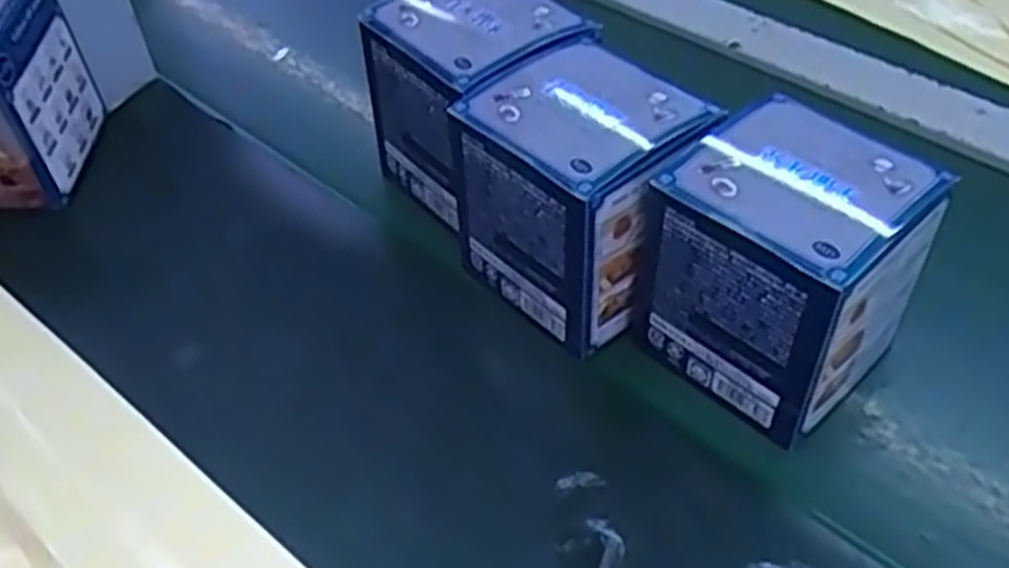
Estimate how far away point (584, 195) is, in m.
0.362
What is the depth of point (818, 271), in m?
0.332
